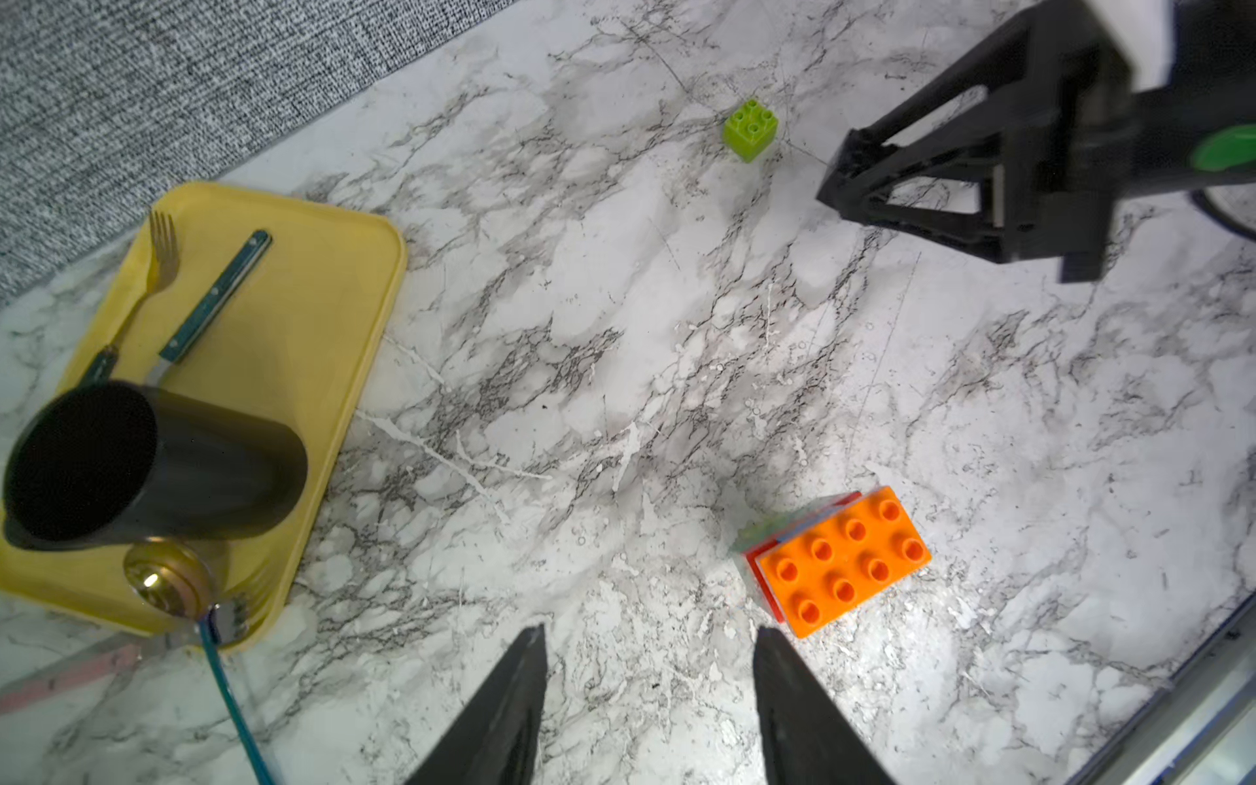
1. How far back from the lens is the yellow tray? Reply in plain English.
The camera is 13.0 in from the yellow tray.
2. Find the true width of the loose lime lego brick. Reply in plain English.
That'd be about 1.5 in.
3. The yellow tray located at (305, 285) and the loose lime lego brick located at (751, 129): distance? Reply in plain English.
It comes to 14.1 in.
